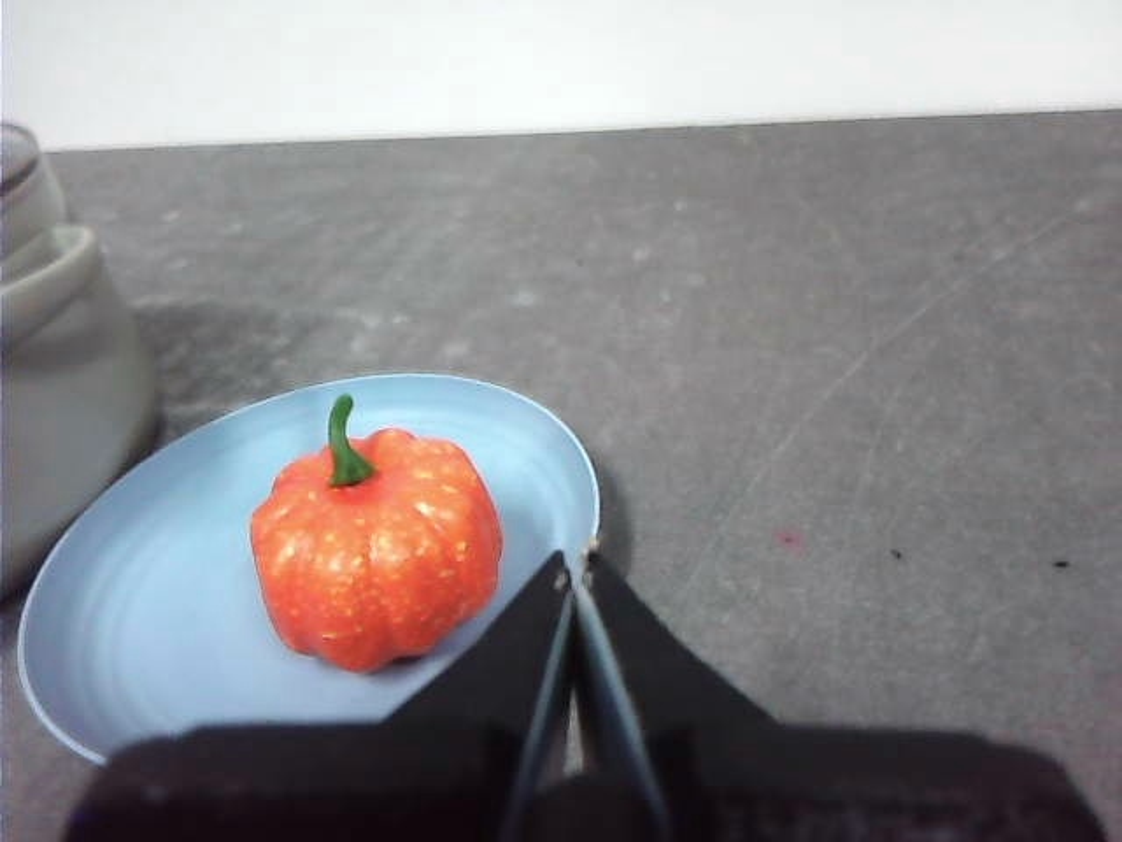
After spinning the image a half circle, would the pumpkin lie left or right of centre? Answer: right
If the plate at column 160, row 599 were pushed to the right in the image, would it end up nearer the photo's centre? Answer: yes
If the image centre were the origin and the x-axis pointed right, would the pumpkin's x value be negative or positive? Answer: negative
